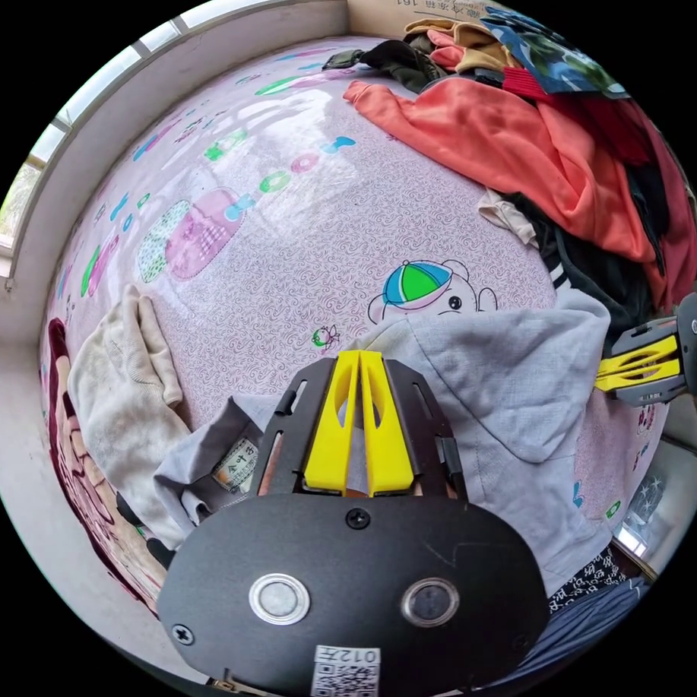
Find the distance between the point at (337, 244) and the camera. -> 18.2 centimetres
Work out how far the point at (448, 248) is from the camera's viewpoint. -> 17.2 centimetres
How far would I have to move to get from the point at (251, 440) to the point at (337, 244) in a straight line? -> 18.6 centimetres
